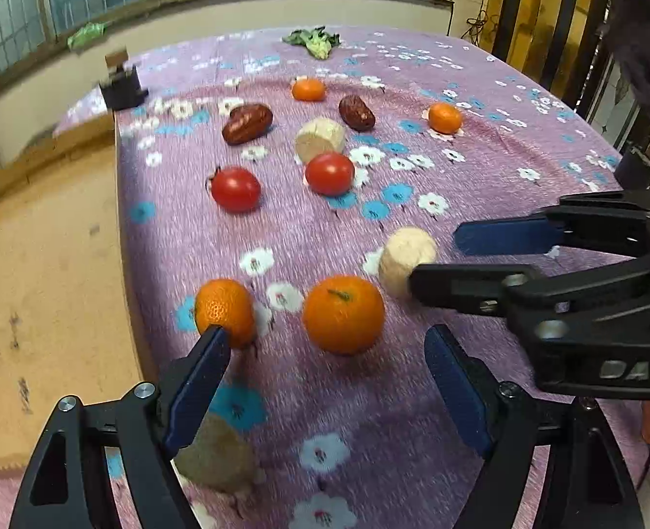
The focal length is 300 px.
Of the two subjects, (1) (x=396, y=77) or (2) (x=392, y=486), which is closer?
(2) (x=392, y=486)

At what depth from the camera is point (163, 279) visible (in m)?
0.158

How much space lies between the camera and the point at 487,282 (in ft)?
0.308

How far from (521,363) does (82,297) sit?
25.7 centimetres

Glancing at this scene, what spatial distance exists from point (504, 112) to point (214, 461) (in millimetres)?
454

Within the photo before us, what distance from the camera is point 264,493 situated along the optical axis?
3.81 inches

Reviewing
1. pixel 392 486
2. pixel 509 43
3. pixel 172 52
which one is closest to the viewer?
pixel 392 486

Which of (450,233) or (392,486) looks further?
(450,233)

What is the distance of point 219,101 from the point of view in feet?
0.892

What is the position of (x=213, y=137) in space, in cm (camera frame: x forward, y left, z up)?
(24.9, 10.4, 11.7)

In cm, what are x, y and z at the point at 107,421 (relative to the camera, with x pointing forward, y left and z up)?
(5.9, 6.0, -4.5)

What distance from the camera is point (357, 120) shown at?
0.799 feet

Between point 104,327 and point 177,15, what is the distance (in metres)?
1.381

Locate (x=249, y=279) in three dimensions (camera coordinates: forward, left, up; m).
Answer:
(0.160, 0.041, -0.008)

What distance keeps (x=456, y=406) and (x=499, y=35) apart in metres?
1.729

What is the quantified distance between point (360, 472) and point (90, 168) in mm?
326

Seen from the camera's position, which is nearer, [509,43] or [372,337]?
[372,337]

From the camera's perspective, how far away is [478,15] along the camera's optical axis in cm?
99.4

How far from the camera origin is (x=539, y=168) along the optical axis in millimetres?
231

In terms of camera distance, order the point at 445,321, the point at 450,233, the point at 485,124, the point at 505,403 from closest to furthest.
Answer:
1. the point at 505,403
2. the point at 445,321
3. the point at 450,233
4. the point at 485,124

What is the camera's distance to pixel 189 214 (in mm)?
190

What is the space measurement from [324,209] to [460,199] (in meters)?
0.101

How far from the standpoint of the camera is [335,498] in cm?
9.6
